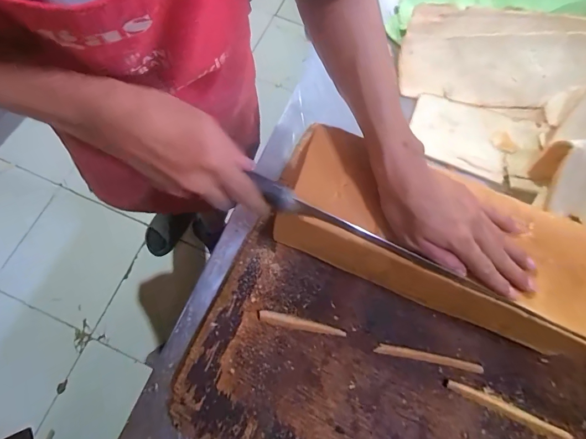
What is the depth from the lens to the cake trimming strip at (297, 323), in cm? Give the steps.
Opposite edges: (258, 315), (346, 335)
True span across the line of sight ≈ 11.0 cm
Apparent span = √((346 − 258)² + (335 − 315)²) = 90 px
Focal length ≈ 360 px
Depth = focal length × true span ÷ apparent span = 360 × 11.0 ÷ 90 = 44.0 cm
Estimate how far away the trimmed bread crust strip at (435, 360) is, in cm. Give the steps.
Opposite edges: (376, 347), (483, 369)
True span across the line of sight ≈ 13.3 cm
Apparent span = √((483 − 376)² + (369 − 347)²) = 109 px
Depth = focal length × true span ÷ apparent span = 360 × 13.3 ÷ 109 = 43.9 cm
